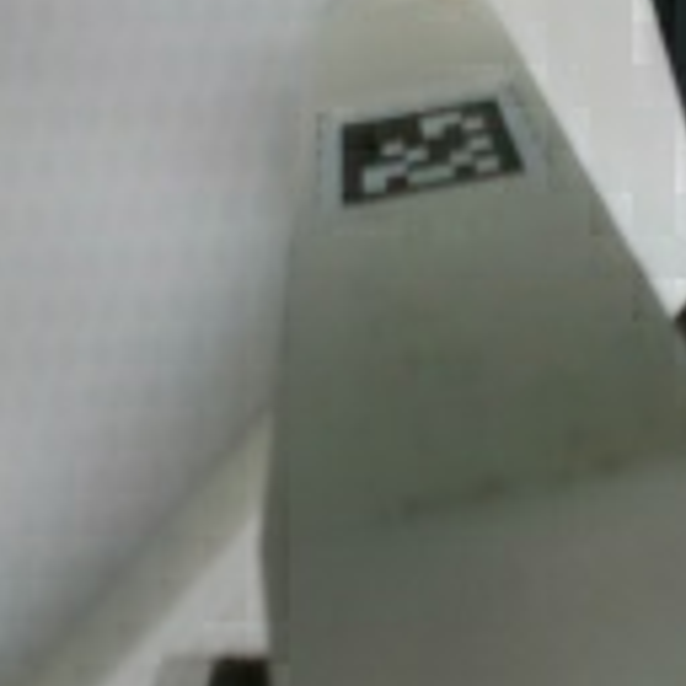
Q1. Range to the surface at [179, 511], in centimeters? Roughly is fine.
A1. approx. 19 cm

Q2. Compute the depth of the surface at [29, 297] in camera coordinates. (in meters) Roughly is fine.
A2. approx. 0.18 m

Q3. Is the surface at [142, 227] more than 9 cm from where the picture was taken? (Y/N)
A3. Y

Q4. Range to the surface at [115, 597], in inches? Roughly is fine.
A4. approx. 7 in

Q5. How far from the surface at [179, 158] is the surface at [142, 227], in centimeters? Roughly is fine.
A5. approx. 1 cm

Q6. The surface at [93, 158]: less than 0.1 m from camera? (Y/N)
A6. N

